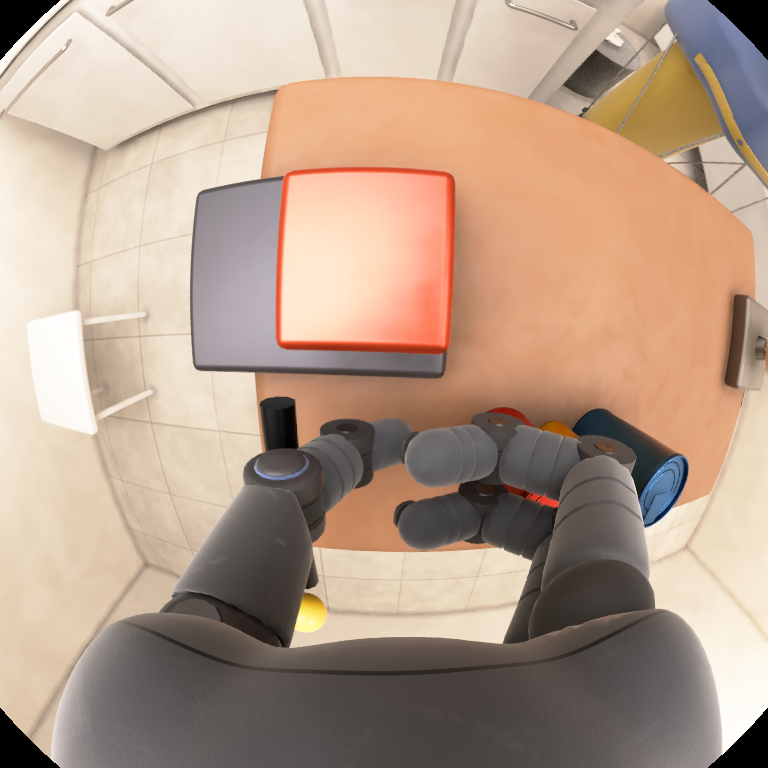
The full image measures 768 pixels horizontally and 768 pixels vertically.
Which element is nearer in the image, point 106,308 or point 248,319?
point 248,319

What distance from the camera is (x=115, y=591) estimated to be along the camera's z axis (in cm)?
97.3

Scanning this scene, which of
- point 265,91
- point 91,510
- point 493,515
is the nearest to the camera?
point 493,515

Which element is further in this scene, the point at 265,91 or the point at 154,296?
the point at 154,296

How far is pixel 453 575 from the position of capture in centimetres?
124.6

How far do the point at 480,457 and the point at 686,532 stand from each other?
112.37 inches

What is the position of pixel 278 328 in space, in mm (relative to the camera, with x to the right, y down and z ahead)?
(-41, -22, 112)

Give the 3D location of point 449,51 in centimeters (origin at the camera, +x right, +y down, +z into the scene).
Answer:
(19.5, -99.0, 48.9)

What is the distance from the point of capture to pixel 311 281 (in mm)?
107

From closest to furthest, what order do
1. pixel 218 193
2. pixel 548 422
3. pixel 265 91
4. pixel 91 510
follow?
pixel 218 193
pixel 548 422
pixel 265 91
pixel 91 510

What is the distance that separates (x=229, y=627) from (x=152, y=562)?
7.412ft

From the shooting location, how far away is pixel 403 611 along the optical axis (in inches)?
52.32

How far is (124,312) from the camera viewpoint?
0.930 m

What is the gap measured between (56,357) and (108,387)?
19.92 inches

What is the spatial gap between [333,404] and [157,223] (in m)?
1.256

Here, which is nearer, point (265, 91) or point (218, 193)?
point (218, 193)

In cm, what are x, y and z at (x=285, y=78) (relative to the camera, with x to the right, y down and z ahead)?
(-33.0, -102.4, 60.2)

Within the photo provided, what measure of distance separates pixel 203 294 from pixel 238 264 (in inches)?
1.16

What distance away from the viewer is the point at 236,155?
2.586 feet

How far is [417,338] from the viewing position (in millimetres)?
112

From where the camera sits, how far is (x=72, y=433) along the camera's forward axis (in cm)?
92.2

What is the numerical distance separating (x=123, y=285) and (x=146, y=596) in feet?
5.683

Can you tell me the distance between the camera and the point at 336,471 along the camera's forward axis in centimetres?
10.6
